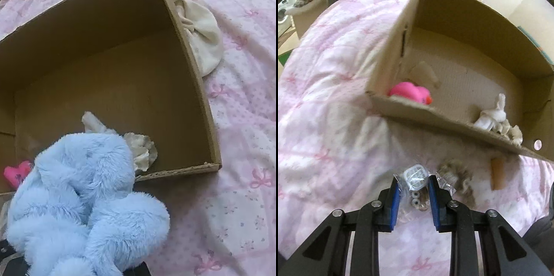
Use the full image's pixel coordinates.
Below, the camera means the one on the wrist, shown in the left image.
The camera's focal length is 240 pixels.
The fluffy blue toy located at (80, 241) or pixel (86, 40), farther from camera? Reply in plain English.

The more distant is pixel (86, 40).

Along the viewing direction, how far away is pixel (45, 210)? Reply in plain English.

The camera is 0.084 m from pixel (45, 210).

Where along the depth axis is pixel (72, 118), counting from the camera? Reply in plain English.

Somewhere near 0.298 m.

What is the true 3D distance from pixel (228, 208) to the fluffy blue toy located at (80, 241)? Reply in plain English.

Around 0.156 m, point to point.

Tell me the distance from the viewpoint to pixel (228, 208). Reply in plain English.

Its depth is about 0.191 m.

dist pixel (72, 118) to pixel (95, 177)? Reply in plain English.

About 0.220 m apart.

